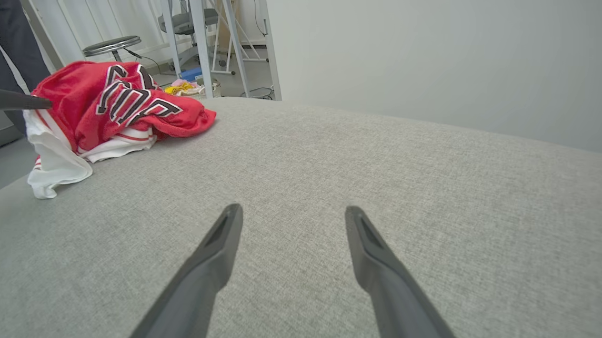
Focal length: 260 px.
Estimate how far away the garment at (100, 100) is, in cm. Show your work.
Actual span ≈ 12.4 cm
Opposite edges: (84, 61), (124, 154)
Span in the image = √((124 - 84)² + (154 - 61)²) = 101 px
Distance = focal length · actual span / span in the image = 260 · 12.4 / 101 = 31.9 cm
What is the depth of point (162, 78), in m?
2.488
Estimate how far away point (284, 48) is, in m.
0.660
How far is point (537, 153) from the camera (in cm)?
21.1
